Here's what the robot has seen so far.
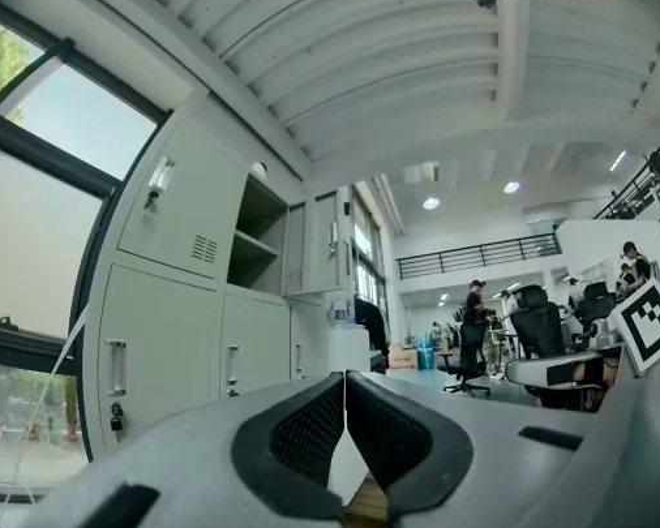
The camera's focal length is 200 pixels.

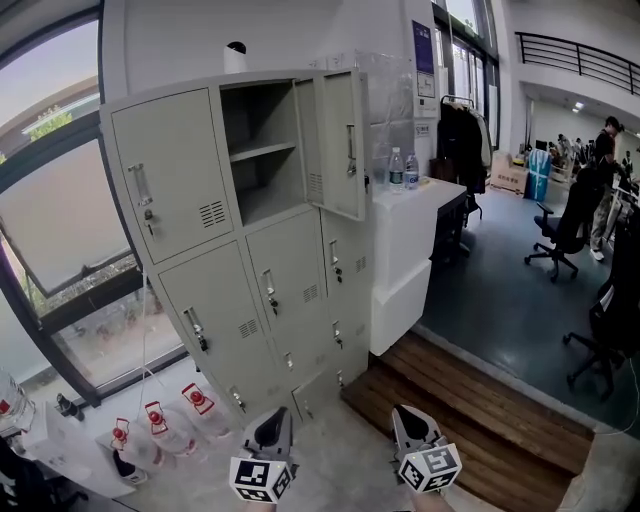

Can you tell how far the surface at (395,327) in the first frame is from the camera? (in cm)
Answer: About 501 centimetres
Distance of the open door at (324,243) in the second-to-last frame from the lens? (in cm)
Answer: About 73 centimetres
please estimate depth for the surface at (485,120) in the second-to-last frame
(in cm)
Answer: About 115 centimetres
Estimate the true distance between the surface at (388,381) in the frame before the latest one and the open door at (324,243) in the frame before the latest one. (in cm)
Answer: About 66 centimetres
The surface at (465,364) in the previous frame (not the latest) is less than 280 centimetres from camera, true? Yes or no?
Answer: Yes
